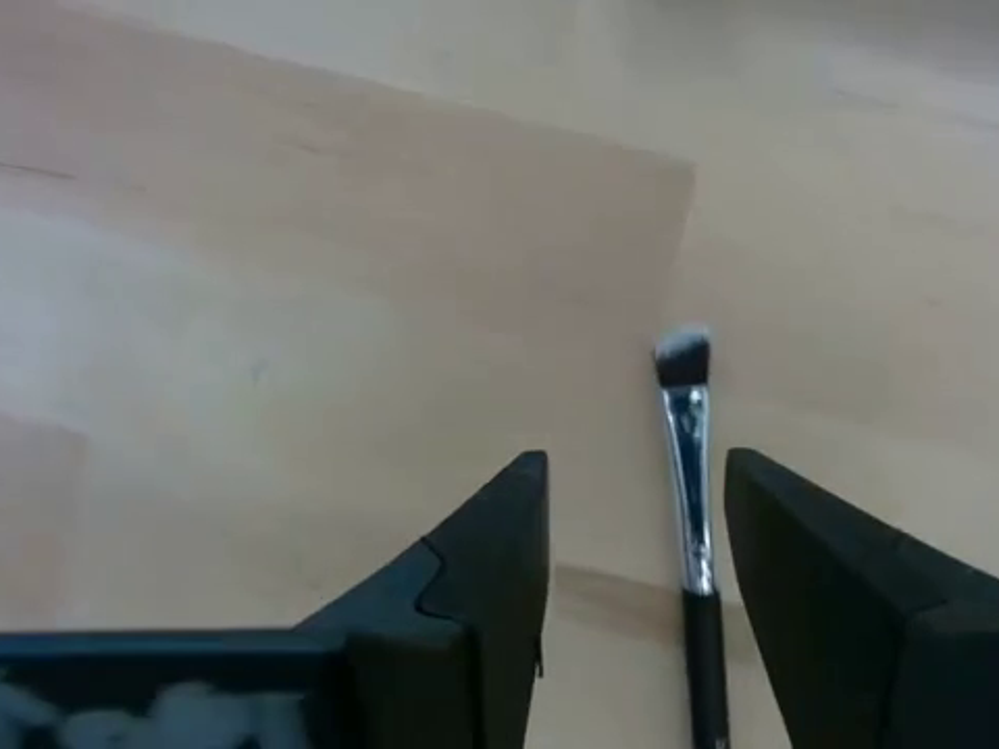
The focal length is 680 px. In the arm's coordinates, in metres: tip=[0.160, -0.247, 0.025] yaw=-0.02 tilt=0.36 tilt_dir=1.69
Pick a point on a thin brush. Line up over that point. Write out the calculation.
Thin brush: at (683, 346)
Where the gripper would land: (643, 454)
Offset right in the picture ≈ 0.009 m
Offset up in the picture ≈ 0.024 m
Picture right, in the arm's axes = (cos(yaw), sin(yaw)) = (cos(-0.02), sin(-0.02)) = (1.000, -0.020)
Picture up, in the arm's axes = (-sin(yaw), cos(yaw)) = (0.020, 1.000)
Move = offset right × picture right + offset up × picture up = 0.009 × (1.000, -0.020) + 0.024 × (0.020, 1.000) = (0.009, 0.024) m
New position = tip + move = (0.160, -0.247) + (0.009, 0.024) = (0.169, -0.223) m
Length of the move = √(0.009² + 0.024²) = 0.026 m
Lined up before moving (within 0.02 m)? 0.026 ≥ 0.02, so no
